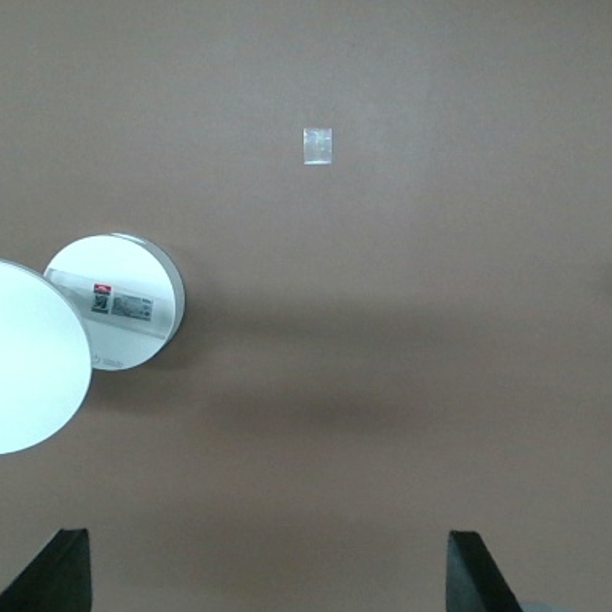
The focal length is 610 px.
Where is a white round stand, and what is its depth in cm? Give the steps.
Pixel: (118, 277)
Opposite edges: (92, 236), (153, 354)
Size in pixels = √((153 - 92)² + (354 - 236)²) = 133 px
True size ≈ 11.2 cm
Depth = focal length × true size / size in pixels = 610 × 11.2 / 133 = 51.4 cm
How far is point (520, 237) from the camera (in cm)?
53.5
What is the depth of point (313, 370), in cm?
56.1
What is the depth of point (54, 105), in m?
0.516
